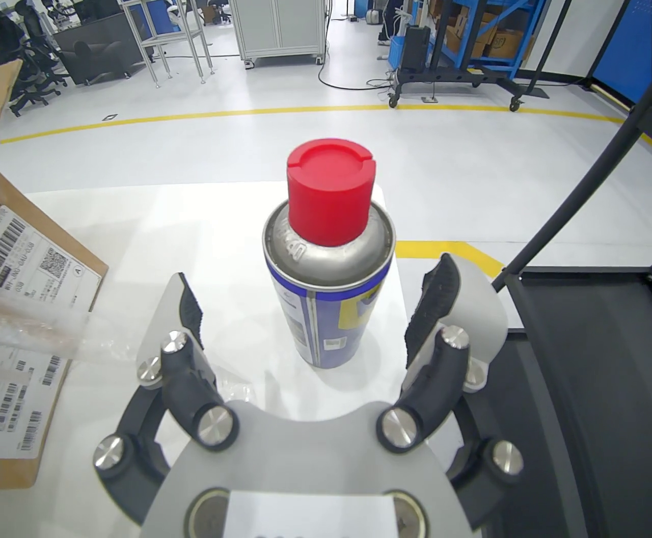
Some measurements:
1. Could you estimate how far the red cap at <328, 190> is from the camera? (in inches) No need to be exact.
3 inches
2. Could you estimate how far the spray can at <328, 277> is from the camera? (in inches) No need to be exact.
4 inches
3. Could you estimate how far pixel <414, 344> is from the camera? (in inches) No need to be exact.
4 inches
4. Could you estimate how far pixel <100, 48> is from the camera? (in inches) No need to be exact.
107 inches
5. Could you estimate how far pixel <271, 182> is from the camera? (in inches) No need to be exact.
15 inches
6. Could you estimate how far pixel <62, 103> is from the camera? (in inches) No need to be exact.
107 inches
